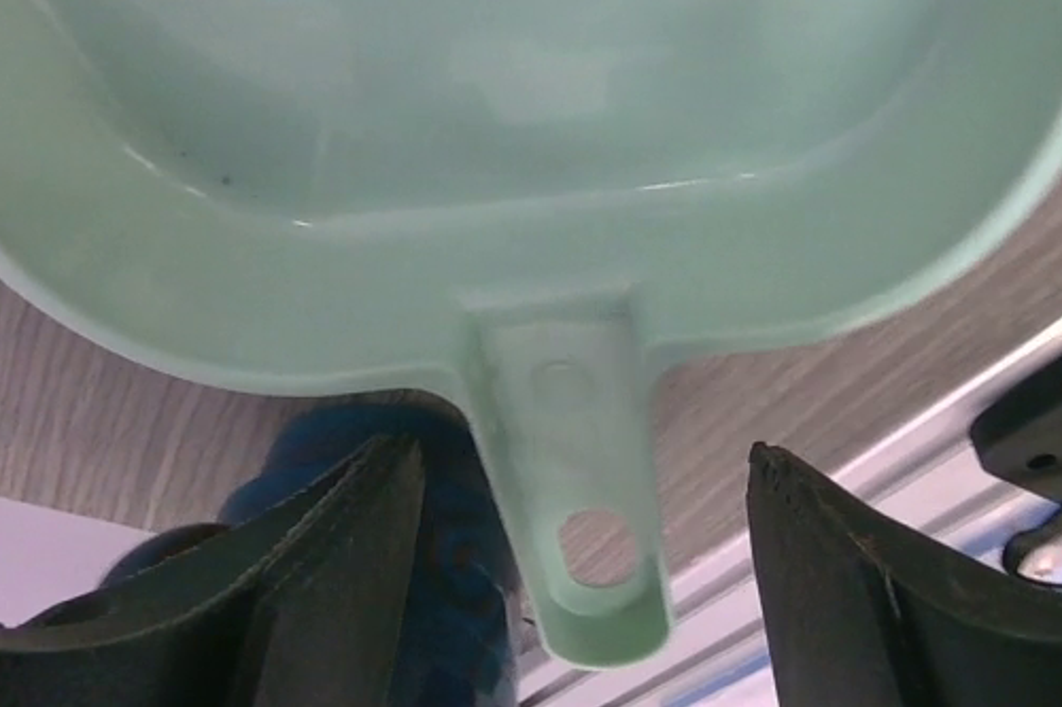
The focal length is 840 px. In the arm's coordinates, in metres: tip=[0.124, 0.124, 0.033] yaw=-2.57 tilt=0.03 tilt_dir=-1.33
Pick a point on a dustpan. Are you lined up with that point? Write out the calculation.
Dustpan: at (517, 71)
Where the gripper would land: (584, 452)
Error right in the picture ≈ -0.009 m
Error up in the picture ≈ 0.062 m
Picture right, in the arm's axes = (cos(yaw), sin(yaw)) = (cos(-2.57), sin(-2.57)) = (-0.841, -0.541)
Picture up, in the arm's axes = (-sin(yaw), cos(yaw)) = (0.541, -0.841)
Move = error right × picture right + error up × picture up = -0.009 × (-0.841, -0.541) + 0.062 × (0.541, -0.841) = (0.041, -0.047) m
Goal = tip + move = (0.124, 0.124) + (0.041, -0.047) = (0.165, 0.077) m
Distance to move = √(0.041² + (-0.047)²) = 0.062 m
Lined up (within 0.02 m)? 0.062 ≥ 0.02, so no
